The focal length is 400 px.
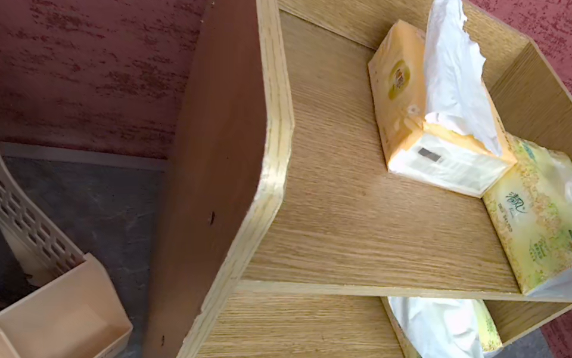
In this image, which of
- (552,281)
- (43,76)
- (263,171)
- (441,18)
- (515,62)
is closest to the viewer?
(263,171)

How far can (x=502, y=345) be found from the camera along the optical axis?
0.364 metres

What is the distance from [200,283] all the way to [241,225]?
0.242ft

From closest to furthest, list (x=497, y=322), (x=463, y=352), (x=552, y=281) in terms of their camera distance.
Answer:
1. (x=552, y=281)
2. (x=463, y=352)
3. (x=497, y=322)

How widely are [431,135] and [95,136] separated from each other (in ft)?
1.647

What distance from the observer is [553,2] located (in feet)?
1.833

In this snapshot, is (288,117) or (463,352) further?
(463,352)

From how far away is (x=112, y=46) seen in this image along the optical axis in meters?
0.529

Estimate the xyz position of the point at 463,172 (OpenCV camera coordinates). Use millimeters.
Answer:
(137, -5, 289)

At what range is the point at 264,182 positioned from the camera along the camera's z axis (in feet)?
0.499

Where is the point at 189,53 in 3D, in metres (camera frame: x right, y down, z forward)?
(-0.110, -0.142, 0.547)

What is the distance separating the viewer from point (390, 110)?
0.998ft

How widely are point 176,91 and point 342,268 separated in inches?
16.96

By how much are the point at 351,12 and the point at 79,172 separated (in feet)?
1.335

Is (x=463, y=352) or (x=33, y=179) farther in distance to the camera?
(x=33, y=179)

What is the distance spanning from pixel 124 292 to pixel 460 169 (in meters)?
0.405

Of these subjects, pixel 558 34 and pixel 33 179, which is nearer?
pixel 33 179

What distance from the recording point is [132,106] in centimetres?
59.8

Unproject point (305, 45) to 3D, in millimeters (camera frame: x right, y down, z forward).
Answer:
(20, -104, 352)

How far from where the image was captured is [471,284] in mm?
254

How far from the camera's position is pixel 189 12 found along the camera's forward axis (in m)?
0.508

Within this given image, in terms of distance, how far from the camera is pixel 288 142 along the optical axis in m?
0.155

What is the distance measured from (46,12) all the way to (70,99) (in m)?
0.110
